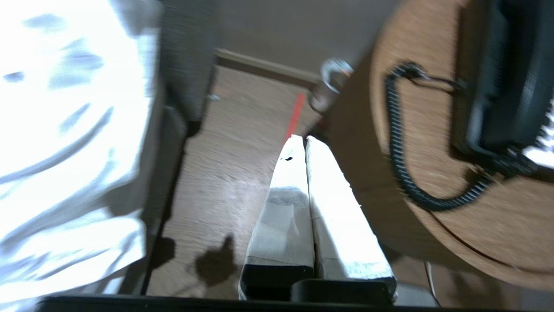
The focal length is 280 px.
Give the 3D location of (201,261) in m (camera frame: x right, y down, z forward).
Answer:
(-0.217, 0.290, 0.808)

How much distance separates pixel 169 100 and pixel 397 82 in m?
0.422

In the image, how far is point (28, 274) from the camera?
0.815 feet

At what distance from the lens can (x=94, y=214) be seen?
0.315 meters

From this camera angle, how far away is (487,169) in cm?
31.5

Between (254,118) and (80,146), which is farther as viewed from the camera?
(254,118)

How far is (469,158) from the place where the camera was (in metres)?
0.328

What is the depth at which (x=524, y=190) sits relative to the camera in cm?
33.2

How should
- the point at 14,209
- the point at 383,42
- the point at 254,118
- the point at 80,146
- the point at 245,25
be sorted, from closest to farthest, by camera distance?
the point at 14,209 < the point at 80,146 < the point at 383,42 < the point at 245,25 < the point at 254,118

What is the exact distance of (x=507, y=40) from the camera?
1.036 ft

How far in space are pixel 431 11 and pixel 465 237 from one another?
292mm

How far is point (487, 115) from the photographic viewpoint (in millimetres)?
310

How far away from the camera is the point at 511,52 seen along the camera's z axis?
1.011 ft

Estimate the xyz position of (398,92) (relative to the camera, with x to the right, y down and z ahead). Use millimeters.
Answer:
(144, -81, 329)

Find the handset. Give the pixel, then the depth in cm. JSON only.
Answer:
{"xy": [510, 86], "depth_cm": 29.7}

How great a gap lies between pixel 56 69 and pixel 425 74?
15.36 inches

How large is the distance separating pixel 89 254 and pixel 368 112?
13.32 inches

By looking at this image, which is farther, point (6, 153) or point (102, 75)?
point (102, 75)
